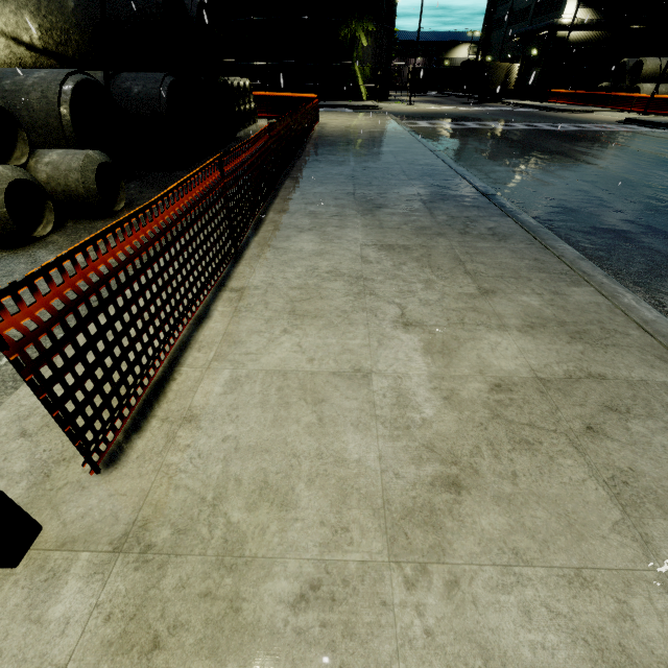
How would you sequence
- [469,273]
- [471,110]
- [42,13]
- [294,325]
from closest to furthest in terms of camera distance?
1. [294,325]
2. [469,273]
3. [42,13]
4. [471,110]

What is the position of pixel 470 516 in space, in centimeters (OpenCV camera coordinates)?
(70, 93, 171)

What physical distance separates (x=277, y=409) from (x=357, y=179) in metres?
6.60

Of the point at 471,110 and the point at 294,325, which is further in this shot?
the point at 471,110

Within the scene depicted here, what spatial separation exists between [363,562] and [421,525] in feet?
1.11

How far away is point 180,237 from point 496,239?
13.5 feet

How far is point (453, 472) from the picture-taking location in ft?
6.23

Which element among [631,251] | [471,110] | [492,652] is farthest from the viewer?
[471,110]

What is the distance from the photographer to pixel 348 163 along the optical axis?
28.9 ft

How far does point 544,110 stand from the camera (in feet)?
98.6

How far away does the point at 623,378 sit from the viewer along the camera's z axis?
2.52m

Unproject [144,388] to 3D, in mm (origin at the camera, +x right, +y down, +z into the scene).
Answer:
(-1328, 384, 2342)

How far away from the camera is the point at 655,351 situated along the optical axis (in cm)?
279

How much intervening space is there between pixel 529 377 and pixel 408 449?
1201mm

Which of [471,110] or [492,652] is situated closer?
[492,652]

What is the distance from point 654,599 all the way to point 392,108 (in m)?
35.7

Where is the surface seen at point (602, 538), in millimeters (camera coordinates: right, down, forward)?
(1315, 999, 1635)

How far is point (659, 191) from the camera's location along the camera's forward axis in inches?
315

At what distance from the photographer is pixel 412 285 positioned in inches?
142

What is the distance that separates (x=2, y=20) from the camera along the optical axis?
7.52 m

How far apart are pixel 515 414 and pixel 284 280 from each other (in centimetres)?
254

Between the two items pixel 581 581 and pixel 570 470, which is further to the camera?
pixel 570 470

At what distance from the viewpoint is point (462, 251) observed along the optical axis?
14.3 ft
